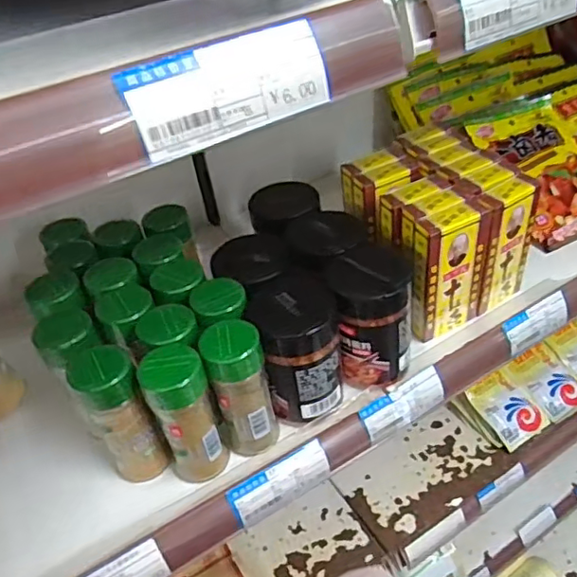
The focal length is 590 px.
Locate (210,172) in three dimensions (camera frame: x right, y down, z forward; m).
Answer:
(-0.086, -0.129, 0.681)

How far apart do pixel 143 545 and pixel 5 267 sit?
13.32 inches

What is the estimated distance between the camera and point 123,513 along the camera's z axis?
426 millimetres

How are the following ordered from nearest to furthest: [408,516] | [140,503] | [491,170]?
[140,503] → [491,170] → [408,516]

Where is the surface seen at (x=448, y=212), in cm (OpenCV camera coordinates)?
(12.6, -5.9, 45.6)

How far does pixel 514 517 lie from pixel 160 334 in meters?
0.83

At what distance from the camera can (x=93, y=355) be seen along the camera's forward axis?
1.299 ft

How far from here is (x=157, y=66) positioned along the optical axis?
0.24 metres

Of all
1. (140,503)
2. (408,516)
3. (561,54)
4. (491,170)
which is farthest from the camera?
(561,54)

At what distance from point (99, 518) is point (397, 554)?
0.39 metres

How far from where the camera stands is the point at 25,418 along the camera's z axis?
1.686 ft

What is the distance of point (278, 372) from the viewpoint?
439 mm

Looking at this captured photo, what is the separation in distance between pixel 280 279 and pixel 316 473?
15.3 centimetres

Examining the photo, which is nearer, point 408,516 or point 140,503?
point 140,503

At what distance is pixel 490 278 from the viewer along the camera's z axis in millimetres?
504

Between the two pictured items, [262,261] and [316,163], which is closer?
[262,261]

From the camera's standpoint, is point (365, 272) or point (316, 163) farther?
point (316, 163)

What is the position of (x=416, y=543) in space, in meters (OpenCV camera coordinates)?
(0.152, 0.303, 0.672)

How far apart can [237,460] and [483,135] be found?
44.4cm

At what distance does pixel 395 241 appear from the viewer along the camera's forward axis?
1.621 ft

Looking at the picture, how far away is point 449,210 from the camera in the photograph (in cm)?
45.9

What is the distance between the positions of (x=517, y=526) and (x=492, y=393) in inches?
13.66

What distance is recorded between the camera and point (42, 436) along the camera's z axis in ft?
1.61
